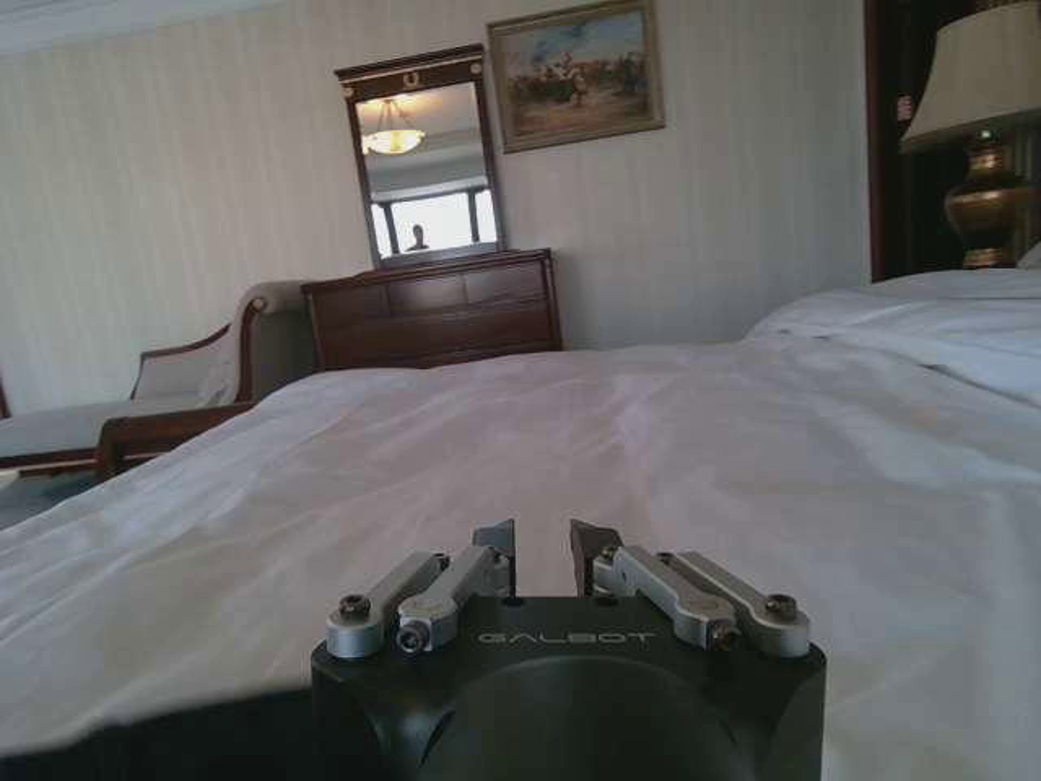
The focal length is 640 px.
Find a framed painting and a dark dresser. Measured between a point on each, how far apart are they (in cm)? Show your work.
Framed painting: pixel (576, 74), depth ≈ 303.7 cm
Dark dresser: pixel (430, 309), depth ≈ 286.1 cm
Gap in the image plane ≈ 133.8 cm
Depth gap = 303.7 - 286.1 = 17.6 cm
Total distance = sqrt(gap in the image plane^2 + depth gap^2) = sqrt(133.8^2 + 17.6^2) = 135.0 cm
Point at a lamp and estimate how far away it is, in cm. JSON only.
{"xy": [983, 129], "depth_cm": 175.7}
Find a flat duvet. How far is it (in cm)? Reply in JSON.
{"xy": [651, 440], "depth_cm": 60.6}
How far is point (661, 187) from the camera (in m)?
3.120
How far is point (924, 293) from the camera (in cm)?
108.1
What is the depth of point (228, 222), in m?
3.333
